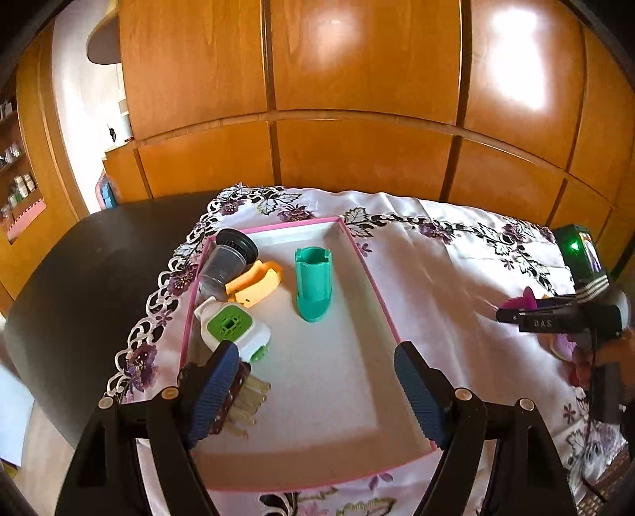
**Tell me which of pixel x=277, y=88 and the green holder near x=314, y=286 is more distant from the lens. Use a full sentence.**
Depth comparison of pixel x=277, y=88 and the green holder near x=314, y=286: the farther is pixel x=277, y=88.

**The grey cylinder near x=228, y=258 is how far from the camera (mm)? Use a full sentence.**
The camera's distance to the grey cylinder near x=228, y=258 comes out to 256 mm.

**Any idea how far the green holder near x=314, y=286 is from the grey cylinder near x=228, y=258 (mm)? Use a full sentence.**
As the crow flies, the green holder near x=314, y=286 to the grey cylinder near x=228, y=258 is 100 mm.

**For this image, determine the depth of pixel x=255, y=124. (in mm) Use a full sentence.**
The camera's distance to pixel x=255, y=124 comes out to 420 mm.

**need distance pixel x=277, y=88 to pixel x=307, y=373
(in mm) Use a full sentence.**
The direct distance between pixel x=277, y=88 and pixel x=307, y=373 works out to 479 mm.

**what depth is the pink tray near x=366, y=276 at
(in mm) Use a full sentence.**
From the lens, the pink tray near x=366, y=276 is about 253 mm away.

